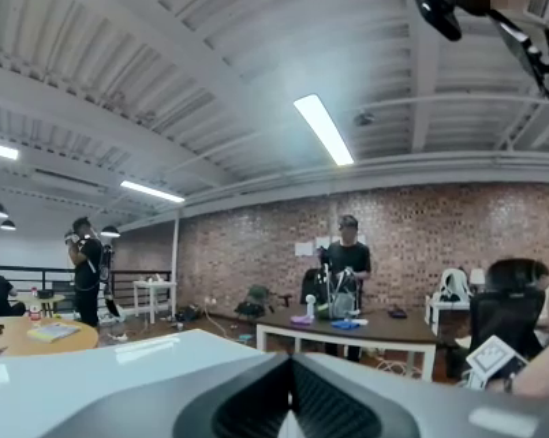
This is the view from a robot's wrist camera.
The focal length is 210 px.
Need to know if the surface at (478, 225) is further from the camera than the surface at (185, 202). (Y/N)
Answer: N
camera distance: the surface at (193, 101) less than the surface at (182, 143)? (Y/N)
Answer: Y
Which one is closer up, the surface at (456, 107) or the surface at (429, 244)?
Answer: The surface at (456, 107)
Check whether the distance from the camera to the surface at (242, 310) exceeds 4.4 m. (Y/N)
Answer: N
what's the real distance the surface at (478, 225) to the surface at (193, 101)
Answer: Around 3.96 m
